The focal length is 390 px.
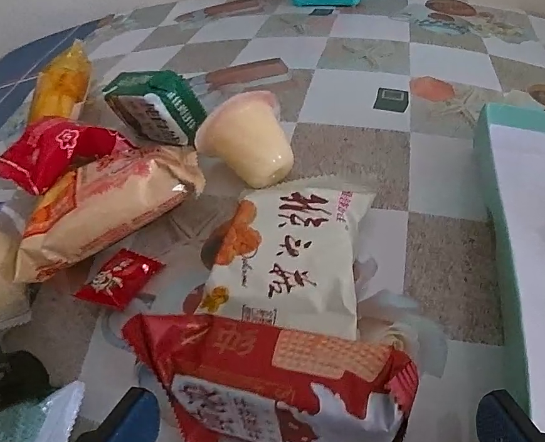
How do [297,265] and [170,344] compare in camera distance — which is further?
[297,265]

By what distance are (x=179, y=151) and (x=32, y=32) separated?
0.563 meters

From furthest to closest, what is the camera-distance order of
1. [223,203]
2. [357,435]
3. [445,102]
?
[445,102] > [223,203] > [357,435]

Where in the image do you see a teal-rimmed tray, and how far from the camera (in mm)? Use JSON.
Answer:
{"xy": [503, 238], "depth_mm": 130}

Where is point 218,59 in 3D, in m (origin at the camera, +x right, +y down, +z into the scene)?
(-0.046, -0.134, 0.297)

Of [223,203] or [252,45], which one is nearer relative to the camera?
[223,203]

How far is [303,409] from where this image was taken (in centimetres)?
8.8

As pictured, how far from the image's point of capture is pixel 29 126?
0.630 feet

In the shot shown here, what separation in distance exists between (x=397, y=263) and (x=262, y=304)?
0.202ft

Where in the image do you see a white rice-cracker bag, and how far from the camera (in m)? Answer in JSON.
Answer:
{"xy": [290, 263], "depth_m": 0.145}

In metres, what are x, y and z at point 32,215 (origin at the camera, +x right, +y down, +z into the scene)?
(-0.117, -0.007, 0.163)

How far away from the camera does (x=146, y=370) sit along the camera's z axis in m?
0.145

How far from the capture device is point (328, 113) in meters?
0.228

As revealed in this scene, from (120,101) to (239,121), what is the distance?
8.7 cm

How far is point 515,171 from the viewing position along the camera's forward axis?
17.5 cm

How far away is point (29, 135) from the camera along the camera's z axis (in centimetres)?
18.8

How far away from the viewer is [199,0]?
414mm

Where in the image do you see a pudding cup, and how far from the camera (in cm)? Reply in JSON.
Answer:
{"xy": [246, 138], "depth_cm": 18.0}

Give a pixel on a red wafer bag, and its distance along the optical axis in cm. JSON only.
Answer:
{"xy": [283, 388], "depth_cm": 9.2}

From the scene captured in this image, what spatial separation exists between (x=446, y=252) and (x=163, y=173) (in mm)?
128

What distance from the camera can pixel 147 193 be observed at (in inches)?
6.34
